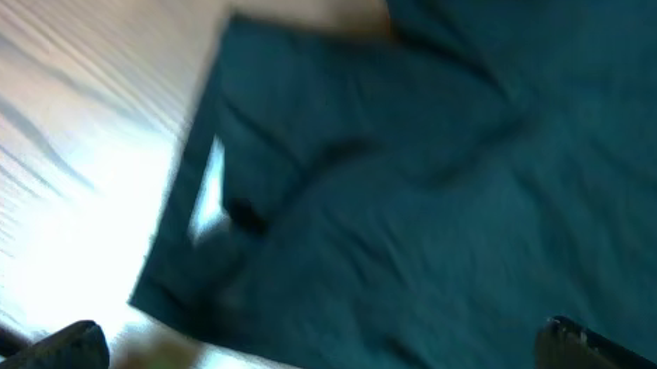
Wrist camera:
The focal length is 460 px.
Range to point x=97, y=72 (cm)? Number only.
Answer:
33.4
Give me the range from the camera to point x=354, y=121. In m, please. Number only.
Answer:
0.357
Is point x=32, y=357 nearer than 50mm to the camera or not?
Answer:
nope
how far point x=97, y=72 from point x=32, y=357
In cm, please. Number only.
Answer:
30.9
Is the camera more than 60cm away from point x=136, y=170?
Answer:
nope
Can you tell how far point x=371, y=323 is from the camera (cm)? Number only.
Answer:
38.5
